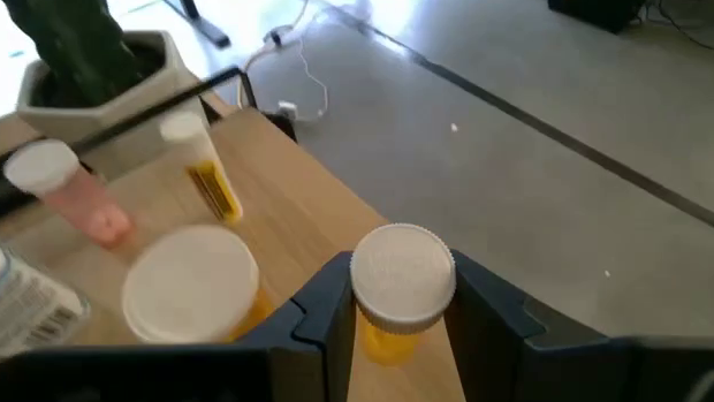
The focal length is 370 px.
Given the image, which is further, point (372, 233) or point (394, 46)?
point (394, 46)

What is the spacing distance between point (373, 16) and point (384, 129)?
976mm

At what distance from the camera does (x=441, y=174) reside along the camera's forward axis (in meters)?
1.512

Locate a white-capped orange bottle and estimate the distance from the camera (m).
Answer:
[401, 281], 0.087 m

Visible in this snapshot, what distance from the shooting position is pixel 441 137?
1633mm

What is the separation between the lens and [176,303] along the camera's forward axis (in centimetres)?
12.5

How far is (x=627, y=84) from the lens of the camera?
71.57 inches

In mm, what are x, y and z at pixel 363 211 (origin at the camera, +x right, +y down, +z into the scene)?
(4, 6, 222)

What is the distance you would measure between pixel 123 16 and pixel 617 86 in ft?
9.330

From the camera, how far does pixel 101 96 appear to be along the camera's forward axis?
32.3 cm

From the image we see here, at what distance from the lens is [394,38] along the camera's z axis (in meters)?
2.096

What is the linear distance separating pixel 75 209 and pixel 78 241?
0.148 ft

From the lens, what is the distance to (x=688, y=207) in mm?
1384

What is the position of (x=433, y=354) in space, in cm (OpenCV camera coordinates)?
(3.6, 7.3, 17.5)

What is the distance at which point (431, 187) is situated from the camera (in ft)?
4.849

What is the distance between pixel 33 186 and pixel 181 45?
7.576 ft

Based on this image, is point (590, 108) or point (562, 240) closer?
point (562, 240)

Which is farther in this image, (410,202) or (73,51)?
(410,202)
